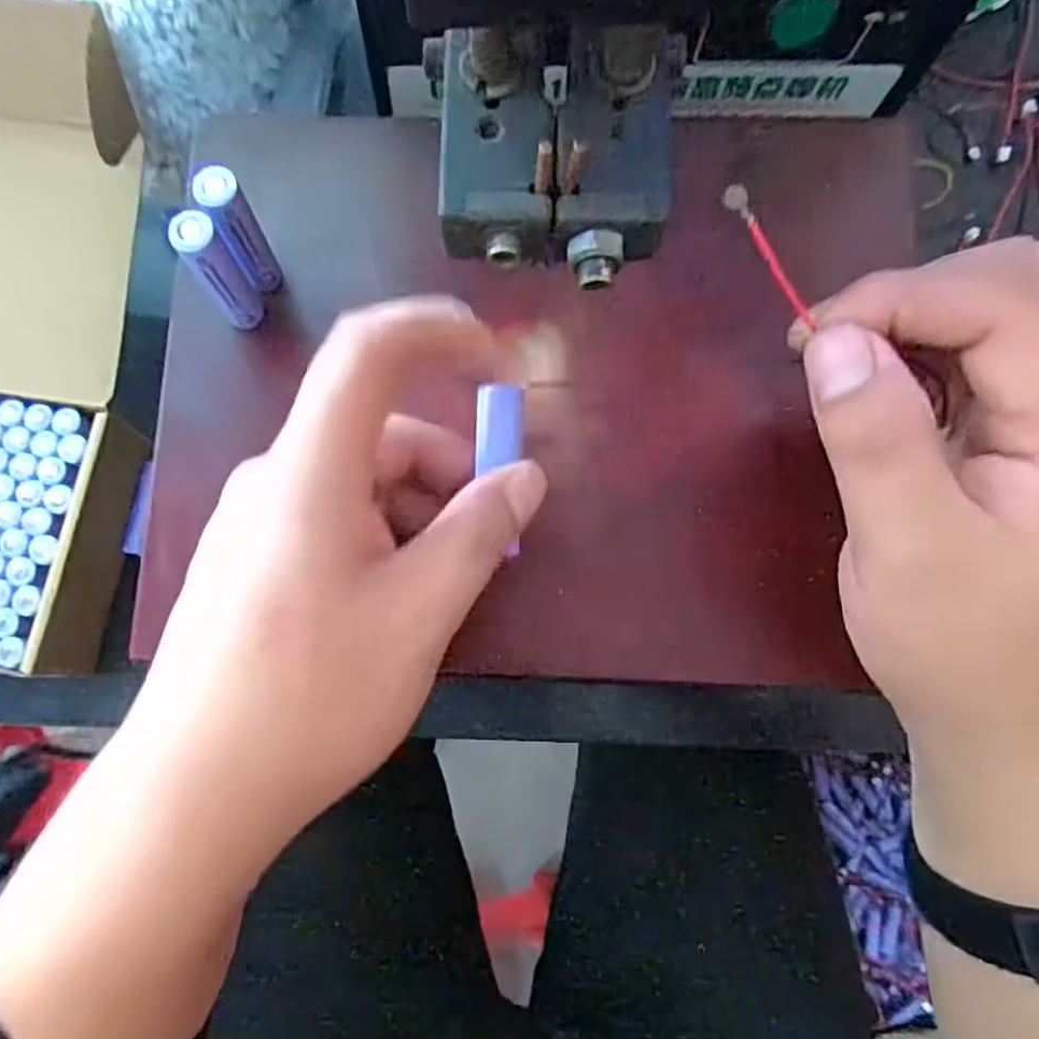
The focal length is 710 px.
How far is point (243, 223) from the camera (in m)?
0.24
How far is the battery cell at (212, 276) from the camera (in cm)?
24.1
